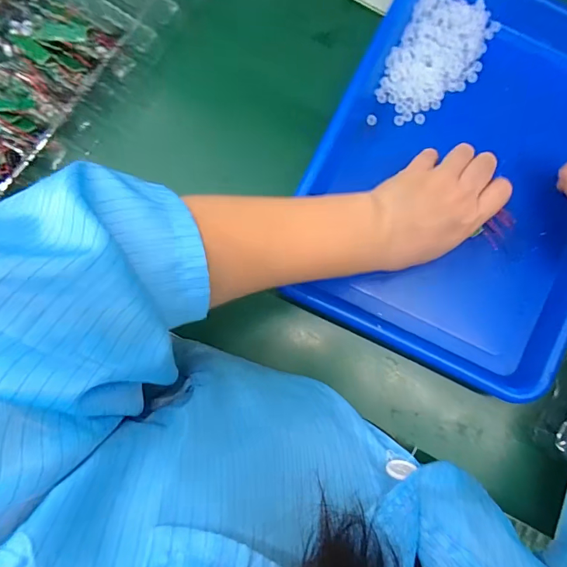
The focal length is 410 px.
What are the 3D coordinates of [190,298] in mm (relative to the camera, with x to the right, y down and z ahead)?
(-47, 10, 215)

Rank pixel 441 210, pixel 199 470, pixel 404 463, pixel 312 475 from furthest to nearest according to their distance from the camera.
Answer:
pixel 441 210 → pixel 404 463 → pixel 312 475 → pixel 199 470

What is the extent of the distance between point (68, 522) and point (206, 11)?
42.5 centimetres

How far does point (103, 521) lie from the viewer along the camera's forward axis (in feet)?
0.42

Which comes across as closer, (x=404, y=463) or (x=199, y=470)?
(x=199, y=470)

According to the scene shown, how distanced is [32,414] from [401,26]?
1.349 feet

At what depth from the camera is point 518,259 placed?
0.34m

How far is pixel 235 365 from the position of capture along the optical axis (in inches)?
10.63

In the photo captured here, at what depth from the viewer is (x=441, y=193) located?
291 mm

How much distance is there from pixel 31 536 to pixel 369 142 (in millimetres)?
358

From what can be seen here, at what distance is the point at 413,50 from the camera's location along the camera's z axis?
374 millimetres

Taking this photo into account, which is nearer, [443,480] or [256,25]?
[443,480]

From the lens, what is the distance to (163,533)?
125mm

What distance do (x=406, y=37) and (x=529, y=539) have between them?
0.44 metres

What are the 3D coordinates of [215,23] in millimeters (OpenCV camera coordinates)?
(-58, -230, 406)

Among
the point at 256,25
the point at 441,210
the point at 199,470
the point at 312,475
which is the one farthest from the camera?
the point at 256,25

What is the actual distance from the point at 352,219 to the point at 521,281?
180 millimetres

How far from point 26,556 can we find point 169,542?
38mm

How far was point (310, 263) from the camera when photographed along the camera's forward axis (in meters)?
0.26

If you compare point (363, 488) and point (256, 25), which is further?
point (256, 25)

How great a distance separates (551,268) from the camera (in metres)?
0.33

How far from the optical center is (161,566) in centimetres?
11.6

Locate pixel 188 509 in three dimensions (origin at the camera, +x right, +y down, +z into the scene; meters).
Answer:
(-0.033, 0.082, 0.139)
